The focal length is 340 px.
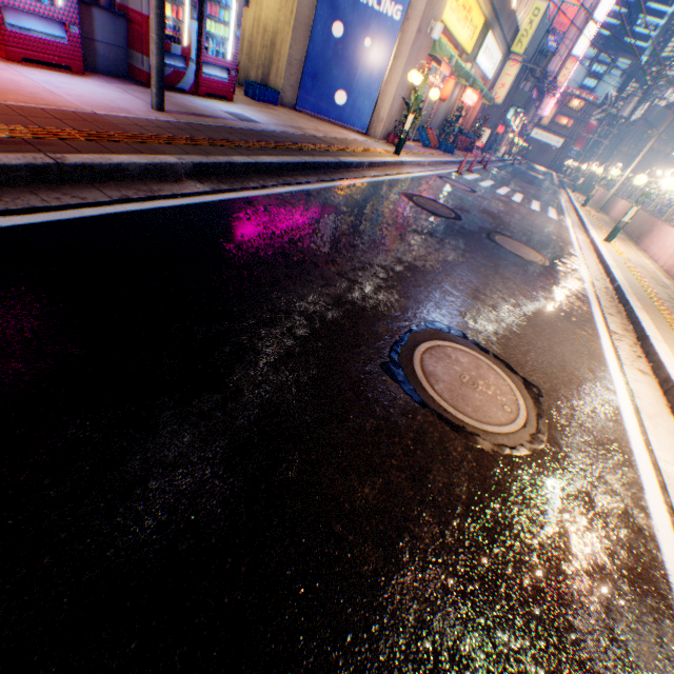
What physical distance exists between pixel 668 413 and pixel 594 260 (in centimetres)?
702

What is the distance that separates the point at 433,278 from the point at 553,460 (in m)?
2.64

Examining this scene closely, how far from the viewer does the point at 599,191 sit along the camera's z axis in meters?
25.9

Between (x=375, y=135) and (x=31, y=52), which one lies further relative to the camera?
(x=375, y=135)

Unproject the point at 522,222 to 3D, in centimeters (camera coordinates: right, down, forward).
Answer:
(562, -346, 1020)

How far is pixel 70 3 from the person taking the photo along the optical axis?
5262 millimetres

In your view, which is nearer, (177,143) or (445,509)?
(445,509)

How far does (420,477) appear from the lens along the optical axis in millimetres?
2018

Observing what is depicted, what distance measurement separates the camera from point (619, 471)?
2658 mm

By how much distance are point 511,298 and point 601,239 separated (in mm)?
9552

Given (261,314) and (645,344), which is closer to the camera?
(261,314)

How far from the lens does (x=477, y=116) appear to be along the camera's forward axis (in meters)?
23.0

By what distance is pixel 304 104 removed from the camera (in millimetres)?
11164

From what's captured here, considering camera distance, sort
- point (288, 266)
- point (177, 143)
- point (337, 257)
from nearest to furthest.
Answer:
point (288, 266), point (337, 257), point (177, 143)

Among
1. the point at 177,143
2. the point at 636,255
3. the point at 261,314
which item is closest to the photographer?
the point at 261,314

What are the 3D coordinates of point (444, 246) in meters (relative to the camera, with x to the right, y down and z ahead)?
(1.84, -1.54, 5.75)

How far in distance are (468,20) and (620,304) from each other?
14.6 m

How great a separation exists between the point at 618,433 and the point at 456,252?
3575 mm

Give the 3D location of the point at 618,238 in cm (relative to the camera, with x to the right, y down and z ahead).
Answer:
(1106, -387, 1323)

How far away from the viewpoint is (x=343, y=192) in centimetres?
638

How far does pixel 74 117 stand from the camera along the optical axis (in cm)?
422

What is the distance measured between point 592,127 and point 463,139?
63633 mm

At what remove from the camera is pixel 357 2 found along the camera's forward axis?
9820mm
